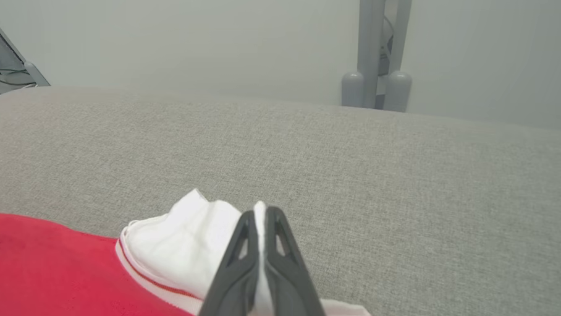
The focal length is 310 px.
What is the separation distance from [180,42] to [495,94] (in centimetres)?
57.3

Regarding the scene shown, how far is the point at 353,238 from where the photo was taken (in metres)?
0.198

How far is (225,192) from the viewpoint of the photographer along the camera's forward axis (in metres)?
0.236

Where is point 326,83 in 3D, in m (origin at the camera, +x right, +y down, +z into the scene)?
(0.085, -0.139, 0.581)

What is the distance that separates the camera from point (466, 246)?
0.621 ft

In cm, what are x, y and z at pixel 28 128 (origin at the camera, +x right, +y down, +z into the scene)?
(-32.1, -3.8, 36.1)

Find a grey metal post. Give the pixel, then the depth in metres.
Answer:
(378, 25), 0.480 metres

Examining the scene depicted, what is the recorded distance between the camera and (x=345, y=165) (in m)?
0.247

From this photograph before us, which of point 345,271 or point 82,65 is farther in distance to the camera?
point 82,65

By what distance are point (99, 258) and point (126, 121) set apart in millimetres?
183

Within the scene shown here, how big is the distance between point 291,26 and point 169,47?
0.927 feet

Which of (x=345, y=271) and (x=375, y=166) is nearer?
(x=345, y=271)

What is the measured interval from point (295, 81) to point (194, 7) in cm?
23.0

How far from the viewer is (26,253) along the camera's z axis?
0.701 feet

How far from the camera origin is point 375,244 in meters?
0.194

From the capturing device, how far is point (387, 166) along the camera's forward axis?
24.2cm

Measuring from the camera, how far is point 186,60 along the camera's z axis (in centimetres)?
65.3

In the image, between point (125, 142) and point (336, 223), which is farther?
point (125, 142)
